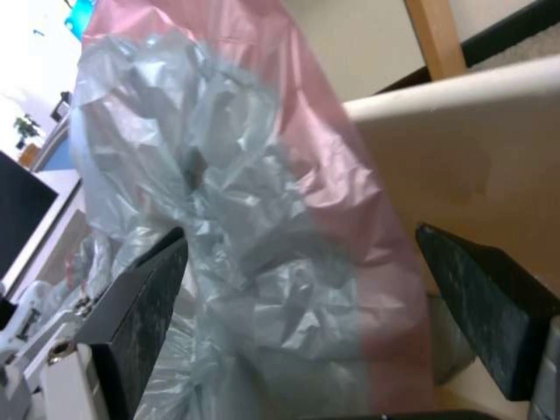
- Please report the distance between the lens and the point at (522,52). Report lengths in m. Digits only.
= 0.591
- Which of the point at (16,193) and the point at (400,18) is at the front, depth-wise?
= point at (400,18)
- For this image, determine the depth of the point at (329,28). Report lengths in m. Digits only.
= 0.314
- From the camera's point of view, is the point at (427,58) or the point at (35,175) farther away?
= point at (35,175)
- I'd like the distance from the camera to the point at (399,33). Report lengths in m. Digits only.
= 0.300
